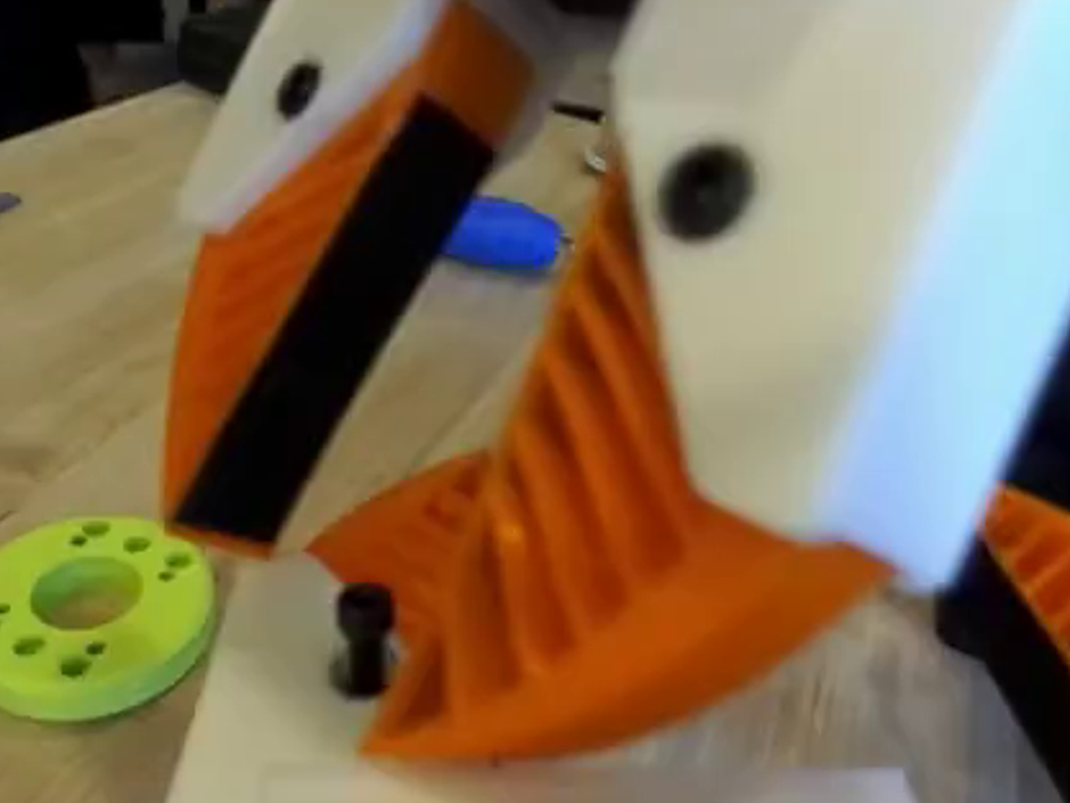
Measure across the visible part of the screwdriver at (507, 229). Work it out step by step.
Actual span ≈ 4.5 cm
Edge pixels: (498, 269), (514, 202)
Span in the image = sqrt((514 - 498)^2 + (269 - 202)^2) = 69 px
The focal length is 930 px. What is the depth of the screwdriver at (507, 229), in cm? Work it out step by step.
Depth = focal length * actual span / span in the image = 930 * 4.5 / 69 = 60.7 cm
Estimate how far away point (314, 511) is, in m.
0.42
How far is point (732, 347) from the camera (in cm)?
9.0
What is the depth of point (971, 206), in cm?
8.3
